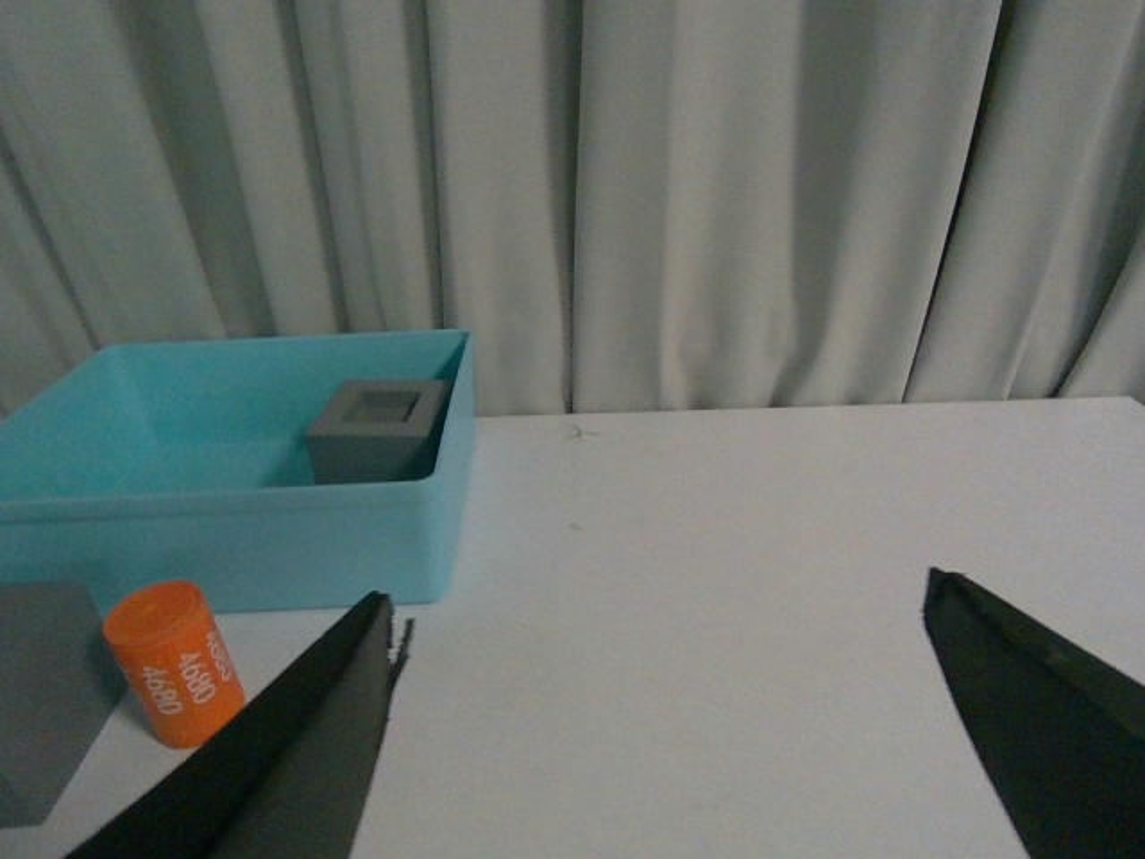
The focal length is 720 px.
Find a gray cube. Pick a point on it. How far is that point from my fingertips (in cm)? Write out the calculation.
Where the fingertips would meet: at (629, 598), depth ≈ 10.0 cm
Gray cube: at (61, 680), depth ≈ 36.5 cm
Ahead = object depth - fingertip depth = 36.5 - 10.0 = 26.5 cm
Right of the fingertips ≈ -27.3 cm
Down from the fingertips ≈ 10.3 cm
Distance = √(ahead² + right² + down²) = √(26.5² + (-27.3)² + 10.3²) = 39.4 cm
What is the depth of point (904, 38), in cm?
50.5
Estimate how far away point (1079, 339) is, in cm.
67.2
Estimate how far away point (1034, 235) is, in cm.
58.6
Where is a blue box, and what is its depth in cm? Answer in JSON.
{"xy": [156, 466], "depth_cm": 63.1}
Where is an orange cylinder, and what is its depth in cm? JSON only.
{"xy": [165, 639], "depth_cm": 34.8}
